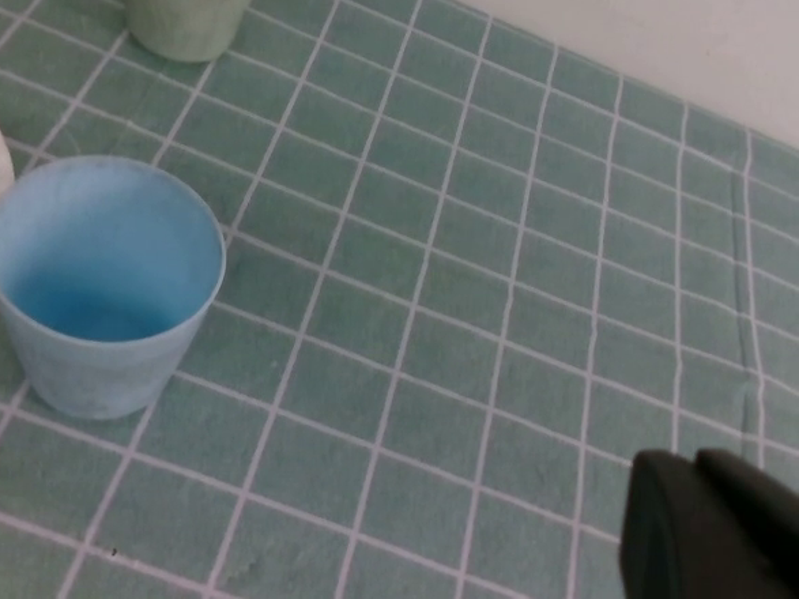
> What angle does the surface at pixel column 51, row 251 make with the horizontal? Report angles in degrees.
approx. 81 degrees
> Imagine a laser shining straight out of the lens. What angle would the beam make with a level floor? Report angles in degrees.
approx. 52 degrees
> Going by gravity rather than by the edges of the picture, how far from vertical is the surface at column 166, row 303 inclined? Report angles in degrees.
approx. 5 degrees
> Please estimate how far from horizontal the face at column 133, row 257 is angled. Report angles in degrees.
approx. 81 degrees
